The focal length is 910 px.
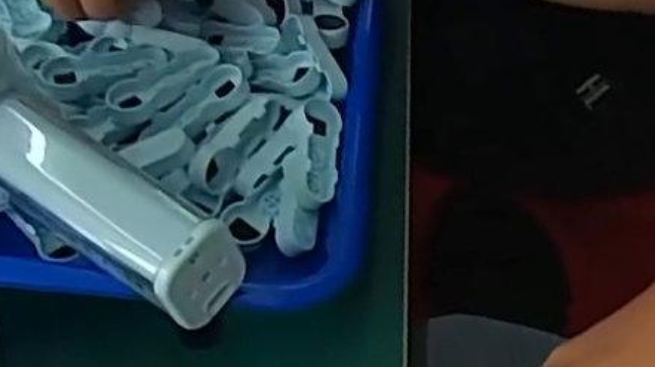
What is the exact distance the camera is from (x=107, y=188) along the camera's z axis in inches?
11.86

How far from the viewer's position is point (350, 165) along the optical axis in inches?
14.52

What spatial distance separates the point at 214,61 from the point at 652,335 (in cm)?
21.0

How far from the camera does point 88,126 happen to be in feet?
1.262

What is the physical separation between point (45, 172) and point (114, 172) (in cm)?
2.1

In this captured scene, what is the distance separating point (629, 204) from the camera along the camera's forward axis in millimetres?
788

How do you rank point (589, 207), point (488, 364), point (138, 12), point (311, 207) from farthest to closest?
1. point (589, 207)
2. point (488, 364)
3. point (138, 12)
4. point (311, 207)

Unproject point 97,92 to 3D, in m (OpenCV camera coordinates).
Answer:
(-0.094, -0.038, 0.388)

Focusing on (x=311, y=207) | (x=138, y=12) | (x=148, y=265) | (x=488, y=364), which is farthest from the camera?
(x=488, y=364)

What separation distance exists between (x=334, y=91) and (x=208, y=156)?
0.062 meters

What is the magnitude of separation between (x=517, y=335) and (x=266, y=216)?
165 mm

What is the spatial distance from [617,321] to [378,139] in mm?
130

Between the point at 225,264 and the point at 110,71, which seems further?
the point at 110,71

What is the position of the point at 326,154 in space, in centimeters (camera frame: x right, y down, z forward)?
(0.0, -1.2, 37.5)

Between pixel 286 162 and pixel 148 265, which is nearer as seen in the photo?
pixel 148 265

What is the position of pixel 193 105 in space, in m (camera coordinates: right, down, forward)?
(-0.055, -0.032, 0.382)

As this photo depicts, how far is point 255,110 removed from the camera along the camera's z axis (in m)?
0.378

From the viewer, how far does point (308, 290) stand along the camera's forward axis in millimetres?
328

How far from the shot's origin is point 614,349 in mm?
293

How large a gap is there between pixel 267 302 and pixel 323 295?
2.0cm

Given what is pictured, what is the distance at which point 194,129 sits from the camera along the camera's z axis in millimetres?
376

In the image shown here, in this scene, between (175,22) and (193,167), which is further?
(175,22)

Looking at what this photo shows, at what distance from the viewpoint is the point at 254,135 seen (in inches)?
15.08
